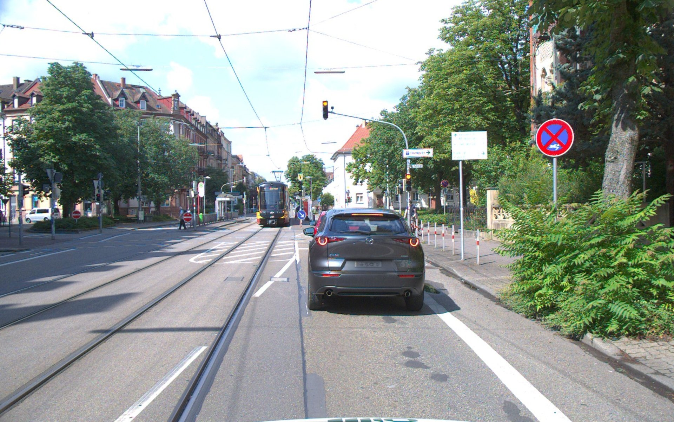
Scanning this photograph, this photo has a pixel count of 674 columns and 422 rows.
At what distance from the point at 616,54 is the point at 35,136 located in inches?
1900

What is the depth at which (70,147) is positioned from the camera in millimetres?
46752

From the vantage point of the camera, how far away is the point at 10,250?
80.2 feet

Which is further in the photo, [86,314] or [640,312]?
[86,314]

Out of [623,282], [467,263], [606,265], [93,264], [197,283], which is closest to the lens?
[623,282]

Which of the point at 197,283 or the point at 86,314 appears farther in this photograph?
the point at 197,283

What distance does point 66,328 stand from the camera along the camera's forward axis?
24.2ft

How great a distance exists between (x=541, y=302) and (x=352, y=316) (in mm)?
2690

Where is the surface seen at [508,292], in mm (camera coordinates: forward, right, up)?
(10098, 2961, -1429)

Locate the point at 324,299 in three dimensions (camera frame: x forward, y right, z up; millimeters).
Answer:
(8432, -271, -1295)

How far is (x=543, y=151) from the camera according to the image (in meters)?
9.59

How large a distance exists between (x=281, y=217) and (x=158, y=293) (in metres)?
33.7

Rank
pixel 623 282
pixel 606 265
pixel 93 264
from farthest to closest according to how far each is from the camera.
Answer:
pixel 93 264 > pixel 606 265 > pixel 623 282

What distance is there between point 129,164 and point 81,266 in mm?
42249

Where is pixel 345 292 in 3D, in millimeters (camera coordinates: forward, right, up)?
(8081, 39, -1151)

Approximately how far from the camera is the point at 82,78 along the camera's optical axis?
155ft

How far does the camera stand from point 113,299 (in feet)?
32.3

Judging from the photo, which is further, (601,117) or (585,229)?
(601,117)

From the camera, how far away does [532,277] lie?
28.9 feet

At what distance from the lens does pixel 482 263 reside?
48.8 ft

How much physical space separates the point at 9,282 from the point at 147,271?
302cm

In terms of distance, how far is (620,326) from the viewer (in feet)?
21.8

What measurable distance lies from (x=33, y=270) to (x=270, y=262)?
6.62 metres
